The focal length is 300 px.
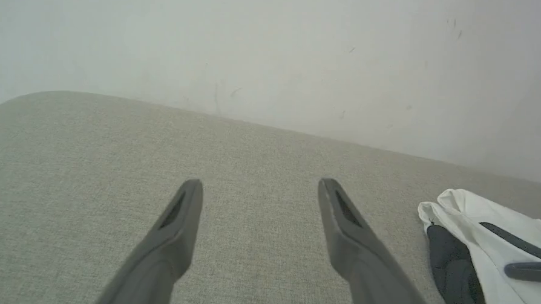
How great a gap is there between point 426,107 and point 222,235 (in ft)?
1.732

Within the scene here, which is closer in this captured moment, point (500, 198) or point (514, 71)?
point (500, 198)

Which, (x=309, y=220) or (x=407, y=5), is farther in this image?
(x=407, y=5)

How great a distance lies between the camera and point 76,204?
0.257m

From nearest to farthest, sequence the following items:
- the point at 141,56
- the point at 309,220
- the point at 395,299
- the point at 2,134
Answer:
the point at 395,299
the point at 309,220
the point at 2,134
the point at 141,56

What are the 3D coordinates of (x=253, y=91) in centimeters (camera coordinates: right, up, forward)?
(-3.6, 12.2, 60.3)

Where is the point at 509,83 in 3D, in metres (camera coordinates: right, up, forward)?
(0.467, 0.135, 0.568)

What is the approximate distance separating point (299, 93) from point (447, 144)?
0.349 m

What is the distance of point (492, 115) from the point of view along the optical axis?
1.997 ft

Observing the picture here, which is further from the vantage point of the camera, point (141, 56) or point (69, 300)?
point (141, 56)

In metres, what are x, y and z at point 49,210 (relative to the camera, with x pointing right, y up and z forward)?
(-0.186, -0.049, 0.248)

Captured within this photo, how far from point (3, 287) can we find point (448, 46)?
0.671 m

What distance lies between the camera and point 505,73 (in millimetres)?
557

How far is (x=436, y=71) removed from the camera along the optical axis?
0.562 m

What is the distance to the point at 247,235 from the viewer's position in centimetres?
25.9

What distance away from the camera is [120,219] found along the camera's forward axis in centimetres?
25.1

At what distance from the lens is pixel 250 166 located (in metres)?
0.350

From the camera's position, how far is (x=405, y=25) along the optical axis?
1.700 ft

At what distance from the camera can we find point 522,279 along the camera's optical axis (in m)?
0.221

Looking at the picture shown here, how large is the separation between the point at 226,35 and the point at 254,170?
314 mm

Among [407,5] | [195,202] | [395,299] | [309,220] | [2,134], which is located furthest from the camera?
[407,5]

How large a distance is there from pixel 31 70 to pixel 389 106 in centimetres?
74.3

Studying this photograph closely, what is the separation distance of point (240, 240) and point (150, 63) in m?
0.461
